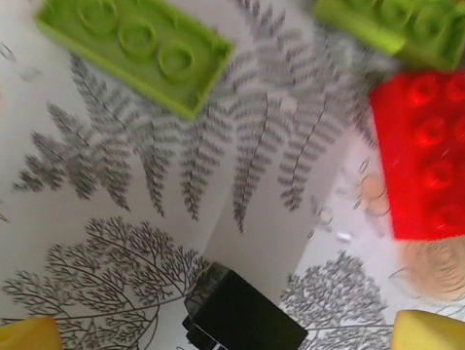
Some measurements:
If your gaze crosses the photo side to side and lands on the black brick at (244, 323) earlier than the red brick at (434, 155), which edge is it heading toward, left or right?
a: right
b: left
=> a
If the black brick at (244, 323) tows the red brick at (434, 155) behind it, which way is the pair heading in the image, right or left?
a: right
b: left
=> b
